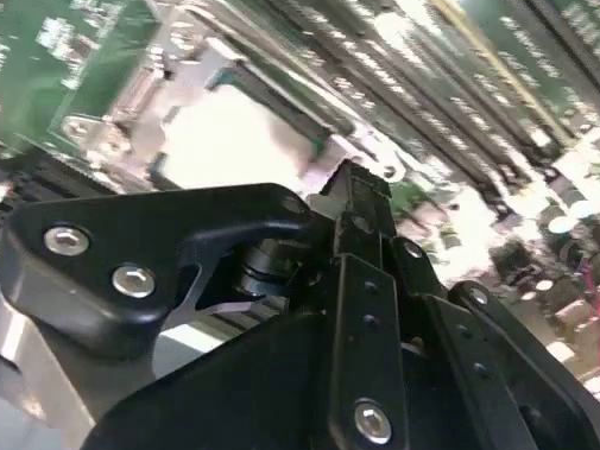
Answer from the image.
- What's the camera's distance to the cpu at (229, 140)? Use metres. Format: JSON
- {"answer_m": 0.159}
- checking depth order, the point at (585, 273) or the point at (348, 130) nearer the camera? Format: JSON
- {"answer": "point at (348, 130)"}
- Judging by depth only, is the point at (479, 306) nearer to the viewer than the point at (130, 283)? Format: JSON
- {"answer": false}
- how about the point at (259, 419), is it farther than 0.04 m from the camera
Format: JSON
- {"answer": true}
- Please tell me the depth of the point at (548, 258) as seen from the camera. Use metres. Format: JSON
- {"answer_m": 0.195}
